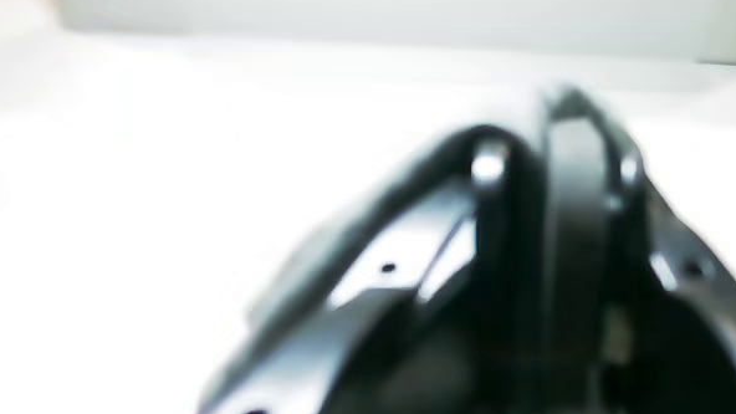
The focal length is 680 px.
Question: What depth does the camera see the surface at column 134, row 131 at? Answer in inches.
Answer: 24.4 inches.

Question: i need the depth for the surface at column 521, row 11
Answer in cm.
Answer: 66.8 centimetres.

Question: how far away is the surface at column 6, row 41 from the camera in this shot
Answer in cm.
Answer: 72.0 centimetres.

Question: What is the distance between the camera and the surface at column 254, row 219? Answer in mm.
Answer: 539 millimetres.

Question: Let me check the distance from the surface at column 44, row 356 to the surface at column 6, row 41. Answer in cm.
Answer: 38.3 centimetres.

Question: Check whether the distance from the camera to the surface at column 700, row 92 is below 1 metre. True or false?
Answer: True.

